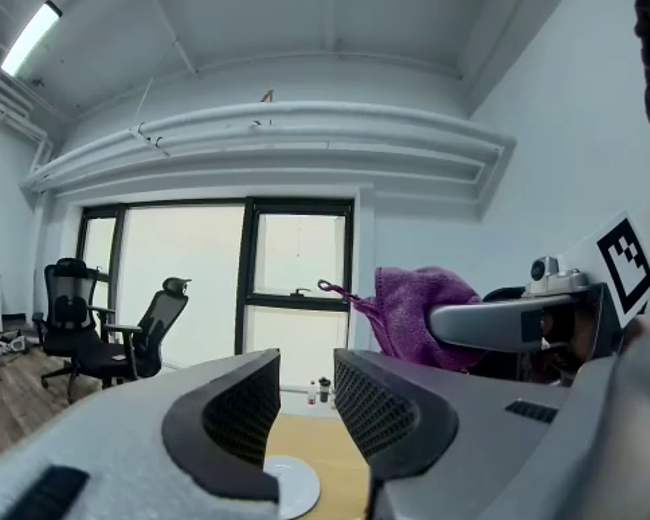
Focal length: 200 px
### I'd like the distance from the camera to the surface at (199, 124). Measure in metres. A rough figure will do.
1.0m

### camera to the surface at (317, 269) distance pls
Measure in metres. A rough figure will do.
1.7m

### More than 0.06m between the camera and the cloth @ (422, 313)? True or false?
true

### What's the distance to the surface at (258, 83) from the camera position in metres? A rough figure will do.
1.4m

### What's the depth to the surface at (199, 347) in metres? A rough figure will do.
1.6m

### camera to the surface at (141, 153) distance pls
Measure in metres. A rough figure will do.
1.1m

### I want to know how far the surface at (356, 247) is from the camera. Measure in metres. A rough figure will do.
1.5m

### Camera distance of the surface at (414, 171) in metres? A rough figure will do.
1.5m

